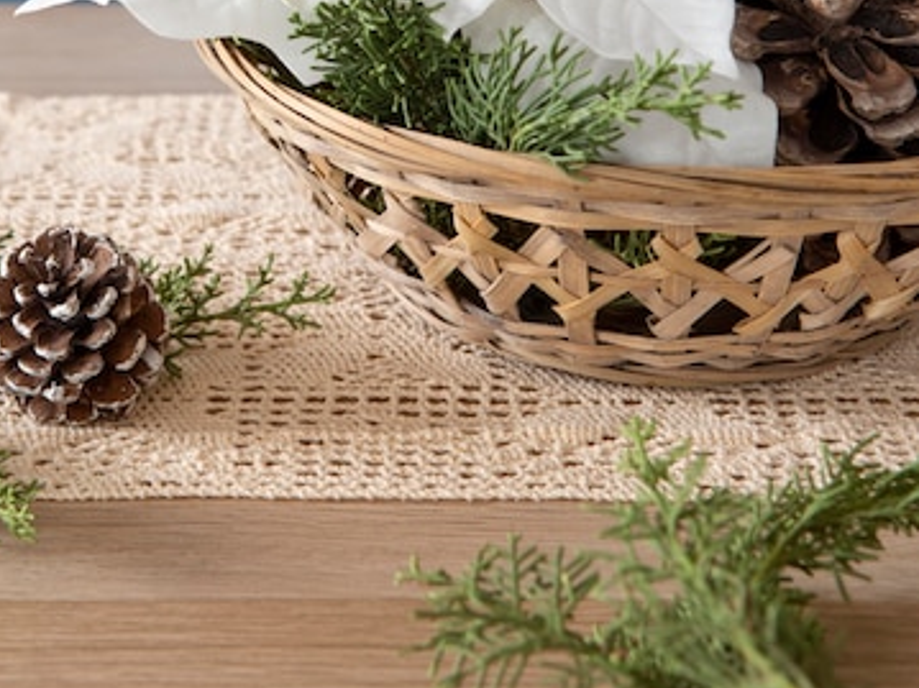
Operator: What's the distance from my viewpoint to the pine cone at x=70, y=328, in mm?
Robot: approx. 764 millimetres
